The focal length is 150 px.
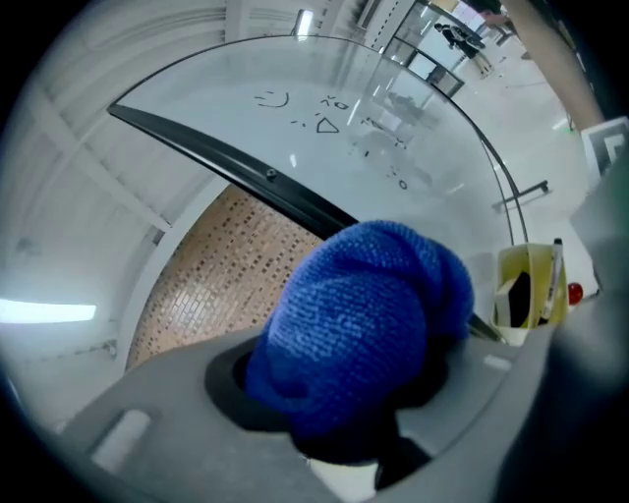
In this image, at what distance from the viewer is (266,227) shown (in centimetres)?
152.6

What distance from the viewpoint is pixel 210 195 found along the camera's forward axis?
1.453m

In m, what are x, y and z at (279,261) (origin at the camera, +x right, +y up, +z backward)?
(-0.414, -0.104, -1.474)

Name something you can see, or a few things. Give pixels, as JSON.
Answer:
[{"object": "blue cloth", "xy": [359, 333]}]

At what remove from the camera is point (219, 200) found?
1.455m

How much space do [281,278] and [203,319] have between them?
0.874m

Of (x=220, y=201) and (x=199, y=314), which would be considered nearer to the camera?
(x=199, y=314)

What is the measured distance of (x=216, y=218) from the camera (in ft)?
4.599

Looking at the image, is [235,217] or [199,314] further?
[235,217]

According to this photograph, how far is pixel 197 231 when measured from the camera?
1.311 metres

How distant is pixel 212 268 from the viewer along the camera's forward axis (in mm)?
1277

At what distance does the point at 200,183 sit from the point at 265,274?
4.669 feet

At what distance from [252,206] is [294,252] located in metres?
0.711

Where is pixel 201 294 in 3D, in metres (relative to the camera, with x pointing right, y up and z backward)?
(-1.145, -0.413, -1.189)

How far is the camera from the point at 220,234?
1376 millimetres

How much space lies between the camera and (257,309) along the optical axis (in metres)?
1.304

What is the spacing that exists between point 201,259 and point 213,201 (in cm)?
67.0
